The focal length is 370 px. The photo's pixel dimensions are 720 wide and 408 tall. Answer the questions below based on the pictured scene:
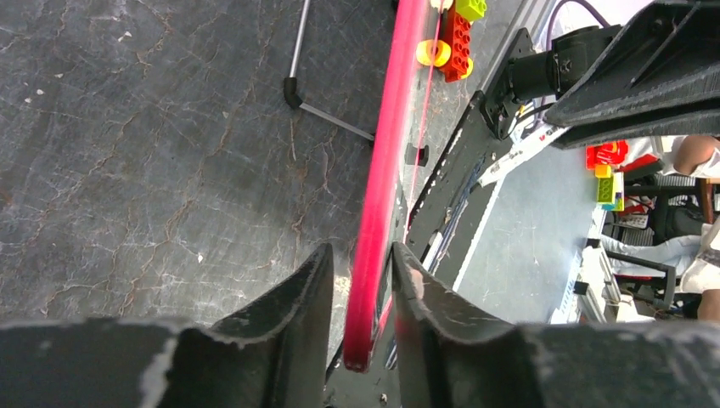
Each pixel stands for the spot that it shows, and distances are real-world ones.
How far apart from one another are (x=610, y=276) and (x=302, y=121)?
2.884ft

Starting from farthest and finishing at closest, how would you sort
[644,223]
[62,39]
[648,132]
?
[644,223] → [62,39] → [648,132]

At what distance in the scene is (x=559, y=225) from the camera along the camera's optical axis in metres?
0.708

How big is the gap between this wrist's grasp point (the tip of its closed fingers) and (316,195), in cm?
18.6

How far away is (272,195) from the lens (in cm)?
29.9

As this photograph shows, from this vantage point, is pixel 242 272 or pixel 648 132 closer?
pixel 648 132

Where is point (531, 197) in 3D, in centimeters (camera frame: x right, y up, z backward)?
(28.0, 1.2, -62.1)

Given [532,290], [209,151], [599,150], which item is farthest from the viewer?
[599,150]

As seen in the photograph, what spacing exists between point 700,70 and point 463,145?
318mm

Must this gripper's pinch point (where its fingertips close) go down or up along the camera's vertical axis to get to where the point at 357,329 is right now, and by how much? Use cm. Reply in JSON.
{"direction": "down", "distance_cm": 1.7}

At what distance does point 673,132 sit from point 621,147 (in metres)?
0.801

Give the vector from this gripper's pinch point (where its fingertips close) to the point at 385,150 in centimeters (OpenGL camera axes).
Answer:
(0.8, 3.5, 3.7)

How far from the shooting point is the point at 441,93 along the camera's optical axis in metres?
0.450

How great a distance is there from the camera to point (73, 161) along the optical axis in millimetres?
212

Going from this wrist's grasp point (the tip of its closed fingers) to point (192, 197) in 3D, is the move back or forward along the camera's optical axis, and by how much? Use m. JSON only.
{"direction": "forward", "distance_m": 0.107}

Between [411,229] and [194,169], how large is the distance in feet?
0.788

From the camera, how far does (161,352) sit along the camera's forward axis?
0.034m

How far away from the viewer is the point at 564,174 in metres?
0.723

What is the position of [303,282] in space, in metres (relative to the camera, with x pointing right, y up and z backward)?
(-0.017, -0.022, -0.102)

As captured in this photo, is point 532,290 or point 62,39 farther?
point 532,290

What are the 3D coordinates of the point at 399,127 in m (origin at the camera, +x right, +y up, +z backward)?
(0.010, 0.024, -0.113)

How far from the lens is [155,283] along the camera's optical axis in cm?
24.2

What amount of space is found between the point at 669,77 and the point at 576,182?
67.1 centimetres

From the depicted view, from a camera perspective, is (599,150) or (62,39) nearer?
(62,39)

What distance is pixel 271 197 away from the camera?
298 millimetres

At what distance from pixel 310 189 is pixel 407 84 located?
220 mm

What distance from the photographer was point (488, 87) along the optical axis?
52.1cm
